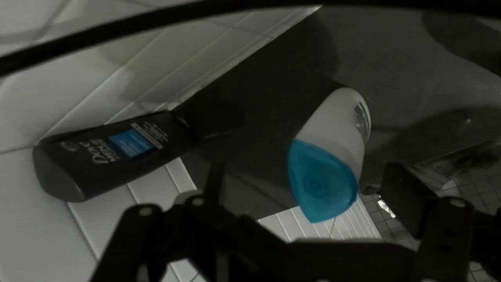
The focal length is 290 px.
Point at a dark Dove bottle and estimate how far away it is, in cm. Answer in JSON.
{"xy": [113, 152], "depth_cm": 32.4}
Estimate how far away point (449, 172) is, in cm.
112.9
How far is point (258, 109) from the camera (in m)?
0.402
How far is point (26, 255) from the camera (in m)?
0.257
